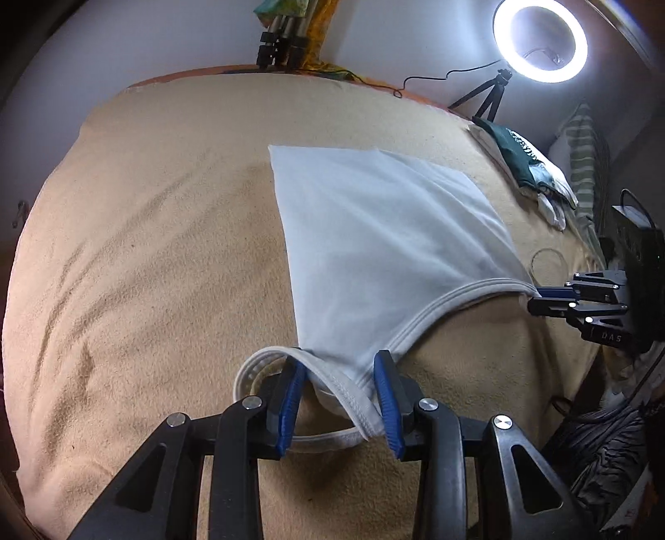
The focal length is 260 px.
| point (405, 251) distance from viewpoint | 18cm |
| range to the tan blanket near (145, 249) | 13cm |
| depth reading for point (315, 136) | 23cm |
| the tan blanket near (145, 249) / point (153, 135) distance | 15cm |
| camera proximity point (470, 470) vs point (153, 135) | point (470, 470) |
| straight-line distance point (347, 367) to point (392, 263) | 8cm |
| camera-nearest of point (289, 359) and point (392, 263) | point (289, 359) |
